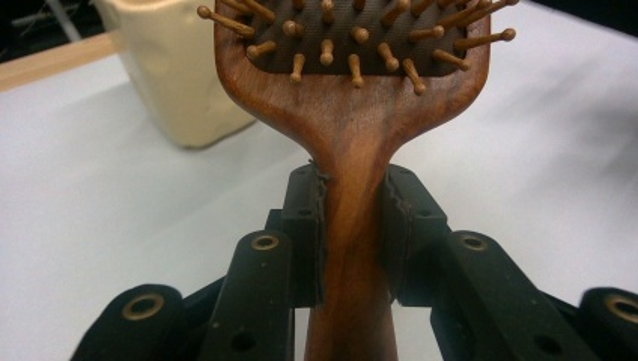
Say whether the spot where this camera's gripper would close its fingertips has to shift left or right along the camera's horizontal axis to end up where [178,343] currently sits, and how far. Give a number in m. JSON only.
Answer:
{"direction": "left", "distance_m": 0.034}

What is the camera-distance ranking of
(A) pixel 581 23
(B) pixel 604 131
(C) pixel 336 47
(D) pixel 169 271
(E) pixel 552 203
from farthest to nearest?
(A) pixel 581 23 → (B) pixel 604 131 → (E) pixel 552 203 → (D) pixel 169 271 → (C) pixel 336 47

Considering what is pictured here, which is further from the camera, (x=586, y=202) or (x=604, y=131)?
(x=604, y=131)

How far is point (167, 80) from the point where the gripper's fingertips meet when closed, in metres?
0.155

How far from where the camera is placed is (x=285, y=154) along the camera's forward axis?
0.850 ft

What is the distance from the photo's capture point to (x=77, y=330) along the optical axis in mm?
176

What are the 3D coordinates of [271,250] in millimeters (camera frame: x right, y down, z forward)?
(-10, 14, 68)

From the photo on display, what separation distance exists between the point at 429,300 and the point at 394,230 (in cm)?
1.8

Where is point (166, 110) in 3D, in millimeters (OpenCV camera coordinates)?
(-106, -49, 226)

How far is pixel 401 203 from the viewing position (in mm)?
80

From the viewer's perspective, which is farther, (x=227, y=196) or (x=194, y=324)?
(x=227, y=196)

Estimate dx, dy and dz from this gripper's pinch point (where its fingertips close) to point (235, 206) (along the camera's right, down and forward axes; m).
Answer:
(-0.068, 0.011, 0.114)

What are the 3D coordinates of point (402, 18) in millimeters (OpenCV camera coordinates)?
(21, -42, 83)

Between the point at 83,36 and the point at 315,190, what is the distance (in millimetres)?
1790

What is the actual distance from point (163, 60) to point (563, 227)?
0.280 m

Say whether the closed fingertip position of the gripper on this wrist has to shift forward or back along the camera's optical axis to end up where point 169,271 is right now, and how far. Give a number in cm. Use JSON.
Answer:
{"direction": "forward", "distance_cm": 8.4}

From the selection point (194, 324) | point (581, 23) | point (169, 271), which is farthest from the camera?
point (581, 23)

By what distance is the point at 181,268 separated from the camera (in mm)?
199

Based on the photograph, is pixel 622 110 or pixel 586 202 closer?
pixel 586 202

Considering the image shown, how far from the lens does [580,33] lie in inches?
15.04

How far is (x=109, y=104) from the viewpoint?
0.295 metres

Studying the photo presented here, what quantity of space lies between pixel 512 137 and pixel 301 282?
0.873 ft

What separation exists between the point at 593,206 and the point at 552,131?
0.255 feet

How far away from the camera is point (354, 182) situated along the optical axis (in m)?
0.087

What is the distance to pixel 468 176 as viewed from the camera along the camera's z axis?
24.7cm

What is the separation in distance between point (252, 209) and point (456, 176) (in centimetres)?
15.4

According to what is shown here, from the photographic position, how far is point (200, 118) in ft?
0.772
